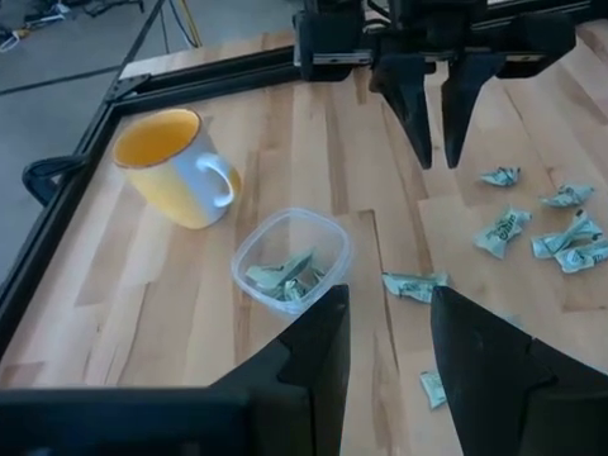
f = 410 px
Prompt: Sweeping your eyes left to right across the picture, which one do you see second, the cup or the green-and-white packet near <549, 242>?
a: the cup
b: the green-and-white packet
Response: b: the green-and-white packet

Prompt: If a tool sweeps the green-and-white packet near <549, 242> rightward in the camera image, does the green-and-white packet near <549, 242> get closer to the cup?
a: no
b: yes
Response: a: no

